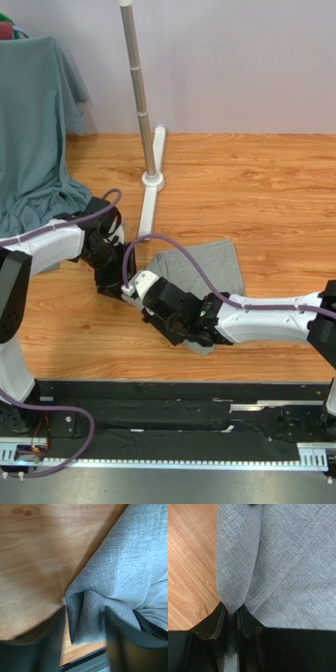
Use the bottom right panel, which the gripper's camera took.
Query: Is the napkin at (308, 567) left or right of the gripper, and by how much, in cm? Leave out the unit. Positive means left.
Result: -7.7
Query: Determine the axial distance between the fingertips and the napkin at (308, 567). Give it in cm. Leave out the unit.
Result: 2.8
